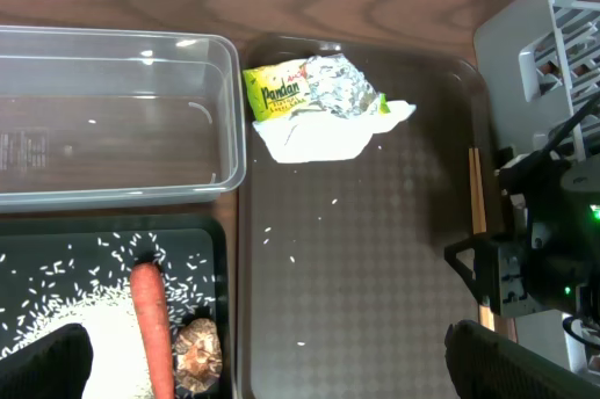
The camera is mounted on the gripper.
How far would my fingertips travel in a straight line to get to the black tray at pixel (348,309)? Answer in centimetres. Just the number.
31.3

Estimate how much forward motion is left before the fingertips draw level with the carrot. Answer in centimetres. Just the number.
19.7

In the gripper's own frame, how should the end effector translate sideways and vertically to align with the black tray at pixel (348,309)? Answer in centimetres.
right by 8.2 and down by 19.2

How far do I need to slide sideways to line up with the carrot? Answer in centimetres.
left by 10.8

